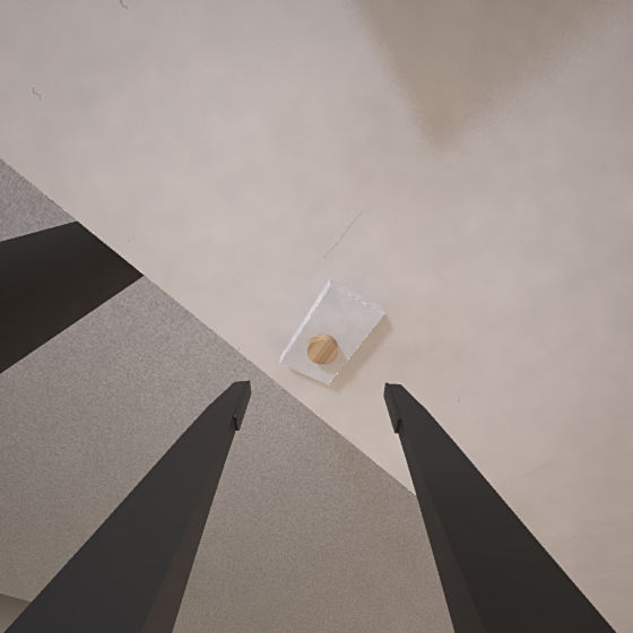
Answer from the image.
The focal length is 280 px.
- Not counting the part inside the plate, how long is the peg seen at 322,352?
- 0.7 centimeters
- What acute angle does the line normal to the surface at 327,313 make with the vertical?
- 0°
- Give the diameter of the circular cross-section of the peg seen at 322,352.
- 2.0 centimeters
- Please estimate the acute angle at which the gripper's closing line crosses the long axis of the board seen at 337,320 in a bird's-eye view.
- 61°
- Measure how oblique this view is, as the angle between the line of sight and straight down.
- 30°
